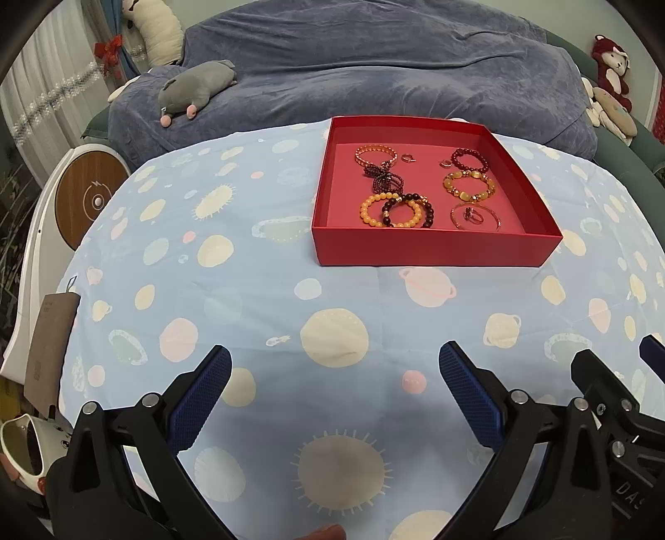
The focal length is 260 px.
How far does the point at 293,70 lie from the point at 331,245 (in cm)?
117.6

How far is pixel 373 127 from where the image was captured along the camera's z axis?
337 mm

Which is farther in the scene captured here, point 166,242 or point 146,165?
point 146,165

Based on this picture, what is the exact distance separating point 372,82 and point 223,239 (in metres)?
0.797

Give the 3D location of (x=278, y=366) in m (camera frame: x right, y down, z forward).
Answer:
(-0.043, 0.075, 0.187)

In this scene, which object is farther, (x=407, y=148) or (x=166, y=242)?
(x=407, y=148)

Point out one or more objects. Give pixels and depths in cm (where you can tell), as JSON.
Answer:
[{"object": "brown tag", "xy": [52, 344]}, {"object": "blue planet-print cloth", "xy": [257, 299], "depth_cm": 22.4}, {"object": "shallow red box", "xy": [432, 249], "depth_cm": 20.3}, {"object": "blue-covered sofa", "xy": [374, 62], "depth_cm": 85.5}, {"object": "grey plush animal", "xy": [195, 89], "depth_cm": 71.5}]

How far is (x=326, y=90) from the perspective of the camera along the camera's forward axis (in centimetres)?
71.4

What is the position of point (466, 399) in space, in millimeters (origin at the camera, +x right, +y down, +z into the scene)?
(51, 49, 78)

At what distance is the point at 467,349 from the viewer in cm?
17.8

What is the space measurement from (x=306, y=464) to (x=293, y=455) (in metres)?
0.012

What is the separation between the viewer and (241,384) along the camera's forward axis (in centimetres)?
18.0

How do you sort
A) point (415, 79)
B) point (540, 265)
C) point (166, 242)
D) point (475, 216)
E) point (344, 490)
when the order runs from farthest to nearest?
point (415, 79), point (166, 242), point (475, 216), point (540, 265), point (344, 490)

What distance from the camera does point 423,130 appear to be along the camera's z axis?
329 mm

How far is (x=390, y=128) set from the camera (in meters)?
0.335

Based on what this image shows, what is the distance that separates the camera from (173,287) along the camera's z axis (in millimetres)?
241

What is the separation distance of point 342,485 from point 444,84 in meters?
1.086

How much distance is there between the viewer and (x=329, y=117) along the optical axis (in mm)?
743
